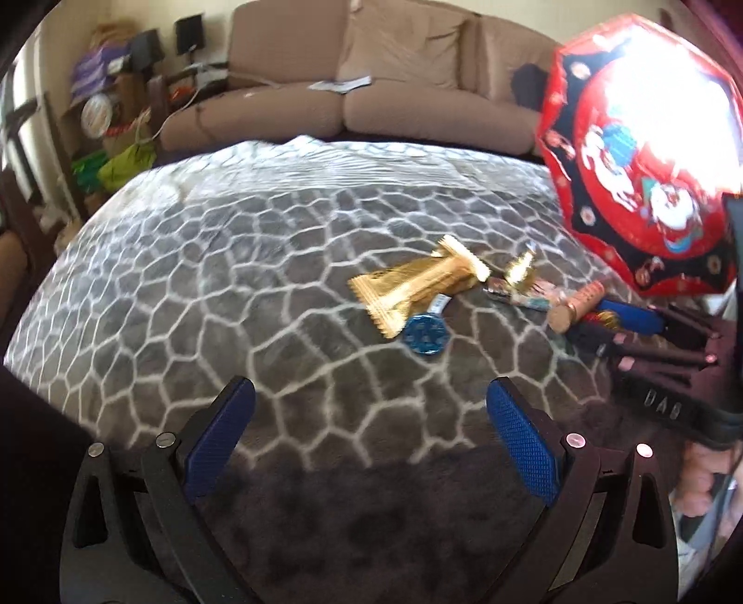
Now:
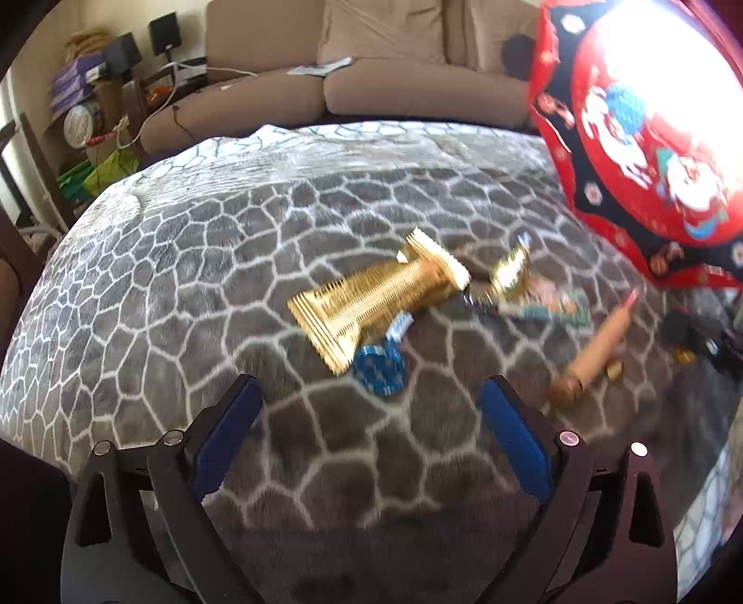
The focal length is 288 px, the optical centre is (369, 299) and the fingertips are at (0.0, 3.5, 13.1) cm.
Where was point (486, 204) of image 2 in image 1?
[498, 220]
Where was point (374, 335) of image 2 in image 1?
[419, 310]
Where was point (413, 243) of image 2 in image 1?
[444, 245]
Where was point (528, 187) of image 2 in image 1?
[533, 210]
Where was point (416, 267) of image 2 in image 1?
[449, 261]
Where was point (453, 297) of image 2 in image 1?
[476, 287]
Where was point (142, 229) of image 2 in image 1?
[186, 215]
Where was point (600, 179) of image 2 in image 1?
[594, 204]
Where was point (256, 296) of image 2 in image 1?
[312, 277]
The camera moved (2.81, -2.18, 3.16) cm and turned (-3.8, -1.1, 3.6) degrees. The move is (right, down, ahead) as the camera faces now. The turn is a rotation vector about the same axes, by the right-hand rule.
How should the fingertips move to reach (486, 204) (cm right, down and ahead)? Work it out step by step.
Match in image 1: (498, 220)
Lens distortion: too large to triangulate
Depth by eye ≈ 20.0 cm
Right of the camera ≈ 9.0 cm
Down from the camera ≈ -7.3 cm
Offset = (right, down, depth) - fingertips = (9.0, -7.3, 20.0) - (0.0, 3.5, 13.1) = (9.0, -10.8, 6.9) cm
Would closing now pinch that exact spot? no
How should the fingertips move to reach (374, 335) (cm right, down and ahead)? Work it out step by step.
Match in image 1: (419, 310)
Lens distortion: small
Without the rotation = (419, 310) rotated by (3.8, 1.1, -3.6) degrees = (425, 288)
Disparity in x = 425 - 374 = 51 px
Pixels from centre = 425 - 369 = 56 px
Depth = (focal length * move right - pixels from centre * move ahead) / disparity = (288 * 2.81 - 56 * 3.16) / 51 = (809.28 - 176.96) / 51 = 632.32 / 51 = 12.4 cm
Right of the camera = (x - centre x) * depth / focal length = (374 - 369) * 12.4 / 288 = 0.2 cm
Down from the camera = (y - centre y) * depth / focal length = (335 - 299) * 12.4 / 288 = 1.6 cm
Offset = (right, down, depth) - fingertips = (0.2, 1.6, 12.4) - (0.0, 3.5, 13.1) = (0.2, -1.9, -0.7) cm
Would closing now pinch that exact spot? no
